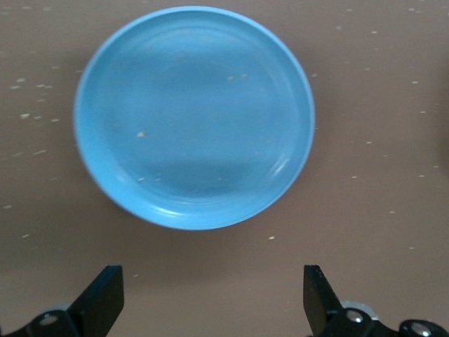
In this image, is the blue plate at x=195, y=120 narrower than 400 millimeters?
Yes

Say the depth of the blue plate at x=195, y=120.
0.274 meters or so.

